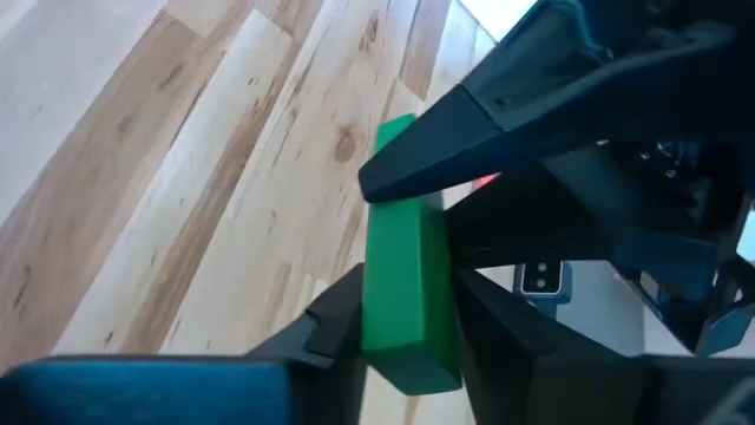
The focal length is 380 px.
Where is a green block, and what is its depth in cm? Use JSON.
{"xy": [409, 338], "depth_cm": 7.4}
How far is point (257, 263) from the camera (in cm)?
25.3
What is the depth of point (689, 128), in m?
0.075
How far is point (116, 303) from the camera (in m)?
0.200
